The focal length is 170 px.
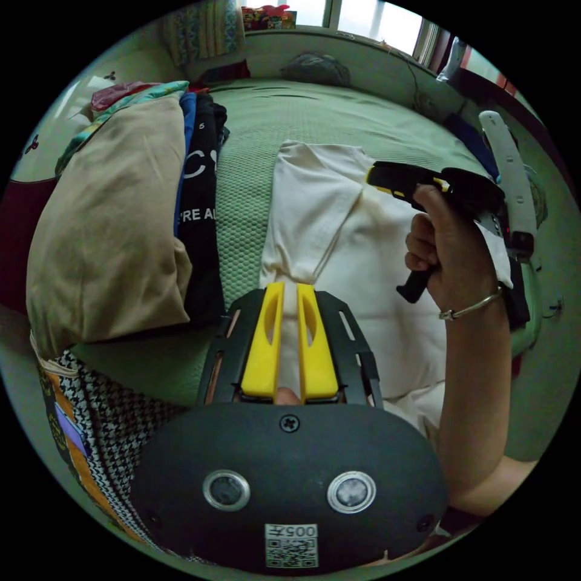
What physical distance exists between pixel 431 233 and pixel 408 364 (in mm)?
185

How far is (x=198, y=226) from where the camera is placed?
17.7 cm

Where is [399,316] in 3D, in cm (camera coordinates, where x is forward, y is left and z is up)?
(22.2, -15.7, -3.1)

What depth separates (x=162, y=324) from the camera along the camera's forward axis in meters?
0.149

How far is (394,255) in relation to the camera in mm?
243

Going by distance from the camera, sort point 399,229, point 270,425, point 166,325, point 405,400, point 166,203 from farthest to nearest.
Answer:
point 399,229 > point 405,400 > point 166,325 > point 166,203 > point 270,425

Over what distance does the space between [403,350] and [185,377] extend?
1.068 feet

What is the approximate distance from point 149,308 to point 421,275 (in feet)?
0.991

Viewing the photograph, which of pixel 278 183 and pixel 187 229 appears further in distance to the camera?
pixel 278 183

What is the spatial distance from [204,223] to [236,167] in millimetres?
170

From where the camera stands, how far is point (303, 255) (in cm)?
24.0

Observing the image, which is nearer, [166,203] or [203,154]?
[166,203]

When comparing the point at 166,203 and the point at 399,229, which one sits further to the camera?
the point at 399,229

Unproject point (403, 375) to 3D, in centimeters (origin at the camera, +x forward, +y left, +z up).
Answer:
(20.5, -16.4, -12.0)

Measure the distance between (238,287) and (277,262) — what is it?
0.210 feet

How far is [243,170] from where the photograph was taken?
255 millimetres

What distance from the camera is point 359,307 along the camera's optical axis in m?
0.227

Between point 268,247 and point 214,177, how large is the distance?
12.7 centimetres

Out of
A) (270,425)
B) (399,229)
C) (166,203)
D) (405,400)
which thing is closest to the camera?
(270,425)

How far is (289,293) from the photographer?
0.225m

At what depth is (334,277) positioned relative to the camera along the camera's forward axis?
0.235 meters

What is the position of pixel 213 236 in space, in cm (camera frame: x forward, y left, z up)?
(19.5, 10.3, 7.5)

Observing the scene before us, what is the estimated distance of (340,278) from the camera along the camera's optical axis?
234 mm
